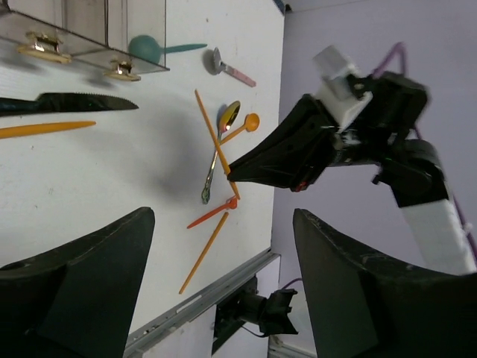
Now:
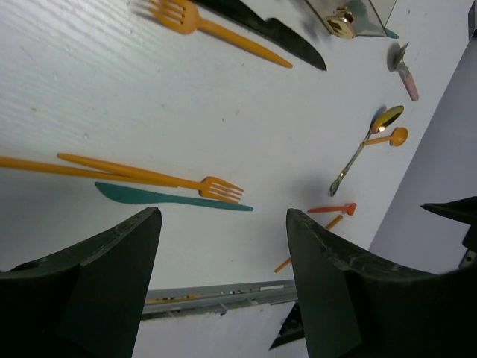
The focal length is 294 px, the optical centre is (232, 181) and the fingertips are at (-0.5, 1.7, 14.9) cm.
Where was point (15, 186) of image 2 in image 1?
out of view
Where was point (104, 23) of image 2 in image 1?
out of view
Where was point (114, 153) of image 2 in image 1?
out of view
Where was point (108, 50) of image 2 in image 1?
out of view
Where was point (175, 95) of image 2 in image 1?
out of view
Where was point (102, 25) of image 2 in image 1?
out of view
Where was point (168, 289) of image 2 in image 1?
out of view
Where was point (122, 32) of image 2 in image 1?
out of view
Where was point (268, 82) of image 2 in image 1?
[74, 148]
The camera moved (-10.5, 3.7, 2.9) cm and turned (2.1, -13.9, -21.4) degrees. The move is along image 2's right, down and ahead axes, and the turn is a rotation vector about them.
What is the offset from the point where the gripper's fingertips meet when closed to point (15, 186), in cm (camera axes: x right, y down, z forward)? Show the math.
Match in image 1: out of view, so can't triangulate
Depth by eye ≈ 18.8 cm
Right of the camera ≈ -14.1 cm
Down from the camera ≈ 0.3 cm
From the fingertips = (right, down, depth) - fingertips = (-14.1, 0.3, 18.8) - (-0.5, 1.7, 14.9) = (-13.6, -1.4, 3.9) cm
Between the fingers? no
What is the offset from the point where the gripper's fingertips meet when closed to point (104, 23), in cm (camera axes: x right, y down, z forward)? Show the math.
Match in image 1: out of view, so can't triangulate
Depth by eye ≈ 18.8 cm
Right of the camera ≈ -8.3 cm
Down from the camera ≈ -10.3 cm
From the fingertips = (right, down, depth) - fingertips = (-8.3, -10.3, 18.8) - (-0.5, 1.7, 14.9) = (-7.8, -12.0, 3.9) cm
Between the fingers? no
